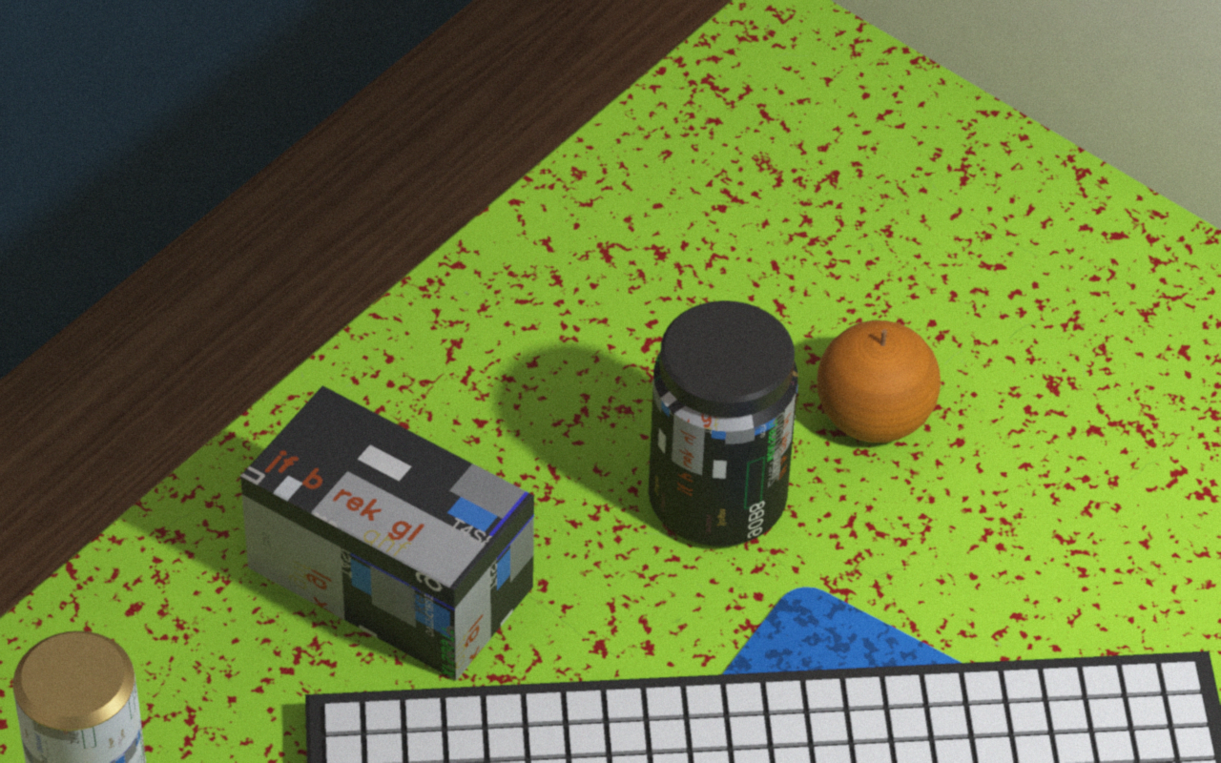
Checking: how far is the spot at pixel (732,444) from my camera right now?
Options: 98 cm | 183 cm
183 cm
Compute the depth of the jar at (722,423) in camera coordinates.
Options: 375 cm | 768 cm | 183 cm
183 cm
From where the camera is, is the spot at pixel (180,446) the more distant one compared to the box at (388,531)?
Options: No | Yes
Yes
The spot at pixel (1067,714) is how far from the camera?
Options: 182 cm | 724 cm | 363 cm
182 cm
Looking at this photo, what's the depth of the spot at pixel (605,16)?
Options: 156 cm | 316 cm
316 cm
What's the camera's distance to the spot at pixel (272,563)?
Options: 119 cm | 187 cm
187 cm
